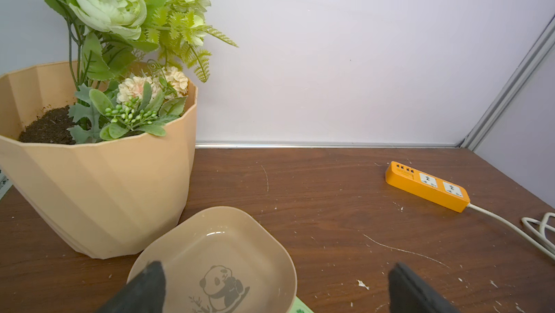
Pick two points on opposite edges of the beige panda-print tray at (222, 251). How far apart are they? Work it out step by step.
Actual size ≈ 16.2 cm
Edges: (133, 265), (294, 265)
Size in the image = 294 - 133 = 161 px
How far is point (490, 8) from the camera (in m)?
0.520
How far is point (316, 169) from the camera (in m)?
0.507
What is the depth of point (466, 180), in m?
0.596
